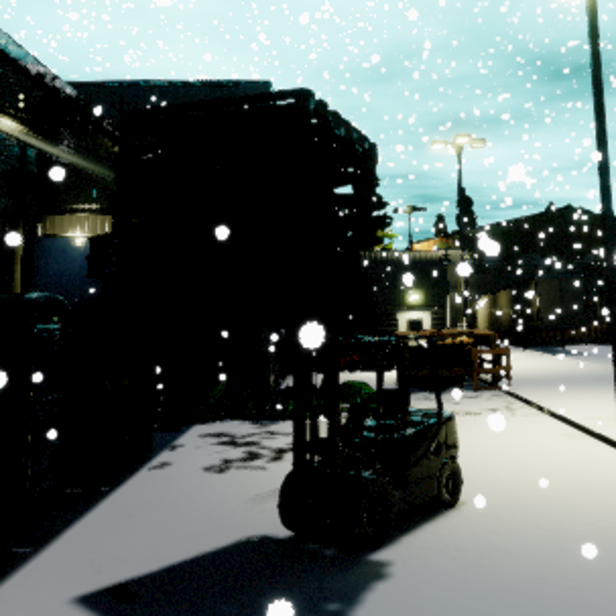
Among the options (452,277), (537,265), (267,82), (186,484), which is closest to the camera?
(186,484)

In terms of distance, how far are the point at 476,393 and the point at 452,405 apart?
2490 mm

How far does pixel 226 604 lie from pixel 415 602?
67.0 inches

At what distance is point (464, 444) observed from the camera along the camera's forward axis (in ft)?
41.5

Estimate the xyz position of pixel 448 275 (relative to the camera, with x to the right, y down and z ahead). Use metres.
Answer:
(6.37, -1.55, 28.57)

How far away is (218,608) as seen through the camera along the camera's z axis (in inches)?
250

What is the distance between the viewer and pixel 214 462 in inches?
480

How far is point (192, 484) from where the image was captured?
10740 mm

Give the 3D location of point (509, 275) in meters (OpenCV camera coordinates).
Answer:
(15.67, -2.65, 48.81)

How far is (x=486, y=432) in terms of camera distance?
13715 mm

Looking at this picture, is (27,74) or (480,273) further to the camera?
(480,273)

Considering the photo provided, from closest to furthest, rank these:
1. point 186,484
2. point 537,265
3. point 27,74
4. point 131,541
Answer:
1. point 27,74
2. point 131,541
3. point 186,484
4. point 537,265

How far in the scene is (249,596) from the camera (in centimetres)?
655

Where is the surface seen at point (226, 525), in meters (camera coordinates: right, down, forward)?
(-0.93, 2.60, 8.65)

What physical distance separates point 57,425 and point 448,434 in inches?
219

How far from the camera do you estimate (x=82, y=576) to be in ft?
24.0

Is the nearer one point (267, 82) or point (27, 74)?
point (27, 74)

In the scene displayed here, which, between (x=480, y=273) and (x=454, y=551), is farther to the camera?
(x=480, y=273)

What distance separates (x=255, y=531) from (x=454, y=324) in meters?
21.5

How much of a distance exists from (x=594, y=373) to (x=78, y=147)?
18110 mm

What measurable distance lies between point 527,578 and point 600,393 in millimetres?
12501

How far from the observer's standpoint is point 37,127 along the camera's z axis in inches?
509

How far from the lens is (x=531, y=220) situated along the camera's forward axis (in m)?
48.9
